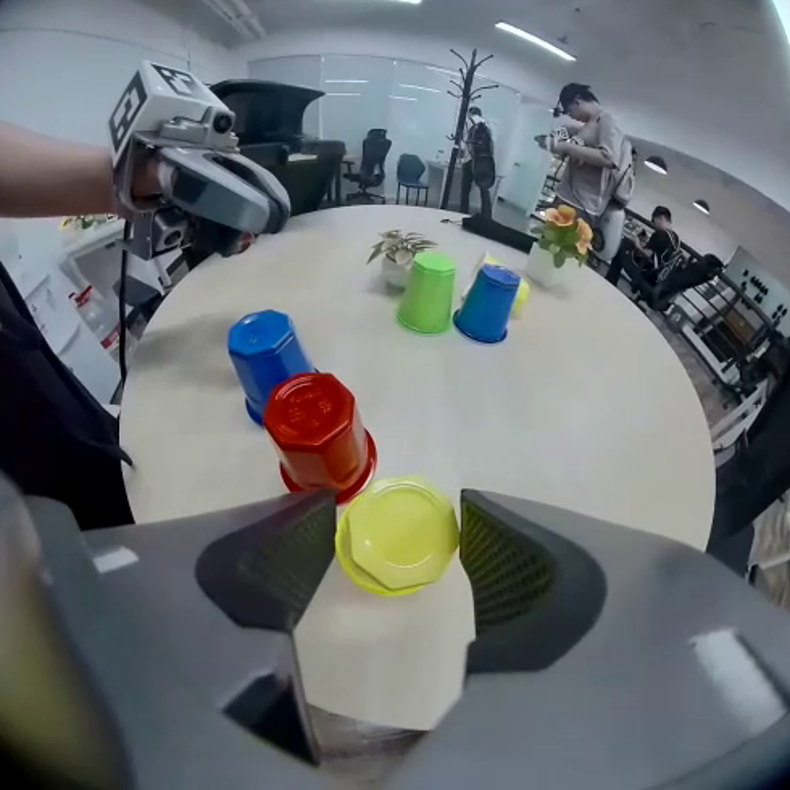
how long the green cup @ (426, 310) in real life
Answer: Approximately 9.2 centimeters
